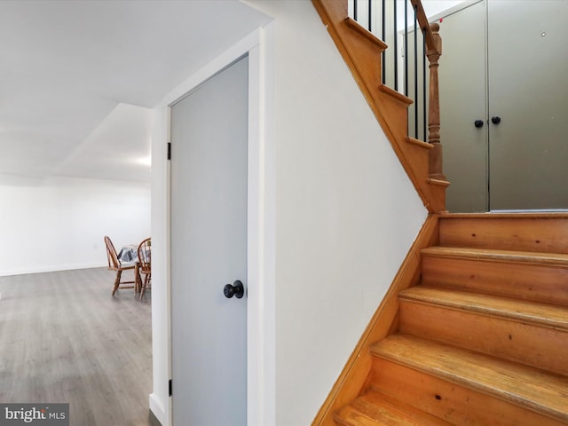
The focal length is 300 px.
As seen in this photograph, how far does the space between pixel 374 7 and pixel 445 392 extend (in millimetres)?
3187

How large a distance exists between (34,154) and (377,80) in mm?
4197

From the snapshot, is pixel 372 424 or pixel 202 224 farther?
pixel 202 224

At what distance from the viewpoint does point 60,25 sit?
1.11 meters

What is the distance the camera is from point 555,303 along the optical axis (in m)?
1.29

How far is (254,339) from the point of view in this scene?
109 centimetres

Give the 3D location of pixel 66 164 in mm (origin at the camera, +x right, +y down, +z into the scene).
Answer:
(-3701, -822, 5148)

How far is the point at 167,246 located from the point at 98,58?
38.1 inches

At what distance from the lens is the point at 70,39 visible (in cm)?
120

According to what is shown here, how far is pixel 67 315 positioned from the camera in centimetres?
377

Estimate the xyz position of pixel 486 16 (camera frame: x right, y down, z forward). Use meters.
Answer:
(1.79, -1.74, 2.68)

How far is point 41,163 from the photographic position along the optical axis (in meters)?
4.39

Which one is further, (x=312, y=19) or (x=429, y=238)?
(x=429, y=238)

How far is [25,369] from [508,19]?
493 cm

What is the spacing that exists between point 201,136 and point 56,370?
234 centimetres

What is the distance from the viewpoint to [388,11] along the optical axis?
9.89 ft

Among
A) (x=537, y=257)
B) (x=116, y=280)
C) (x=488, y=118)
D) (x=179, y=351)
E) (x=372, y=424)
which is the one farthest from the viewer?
(x=116, y=280)

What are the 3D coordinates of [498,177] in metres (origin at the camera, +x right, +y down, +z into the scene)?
(1.85, -0.31, 2.61)

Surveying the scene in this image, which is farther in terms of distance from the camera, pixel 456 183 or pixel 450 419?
pixel 456 183

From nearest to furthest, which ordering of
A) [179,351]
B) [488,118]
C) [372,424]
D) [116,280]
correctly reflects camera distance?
[372,424]
[179,351]
[488,118]
[116,280]

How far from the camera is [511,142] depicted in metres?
2.56

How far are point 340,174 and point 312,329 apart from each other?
2.06ft

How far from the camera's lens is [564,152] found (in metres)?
2.34
